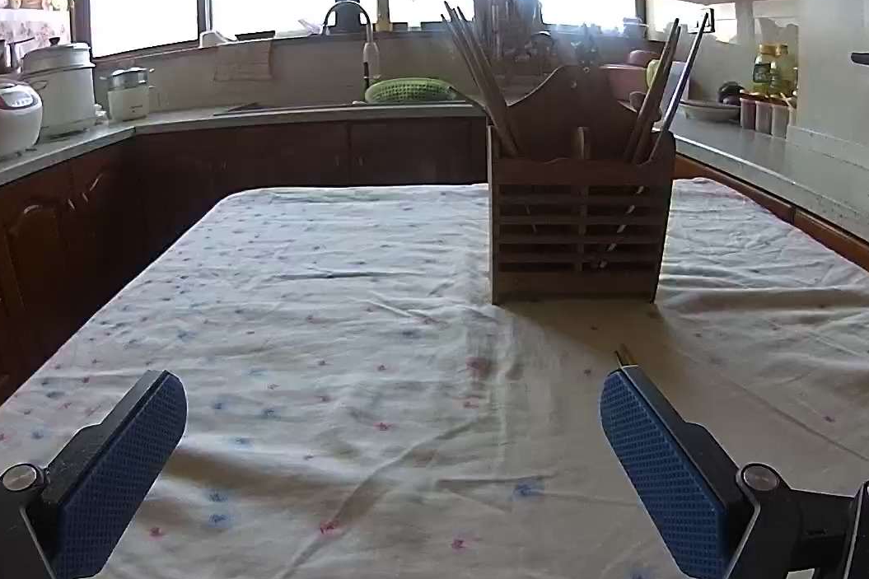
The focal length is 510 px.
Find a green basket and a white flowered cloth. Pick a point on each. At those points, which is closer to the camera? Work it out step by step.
Green basket: at (392, 91), depth ≈ 153.0 cm
White flowered cloth: at (392, 537), depth ≈ 18.6 cm
Comparison: 18.6 < 153.0
Closer: white flowered cloth
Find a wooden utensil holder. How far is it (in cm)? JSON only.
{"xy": [575, 229], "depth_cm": 36.7}
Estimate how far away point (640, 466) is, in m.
0.084
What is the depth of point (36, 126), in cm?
107.4
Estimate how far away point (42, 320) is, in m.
1.012
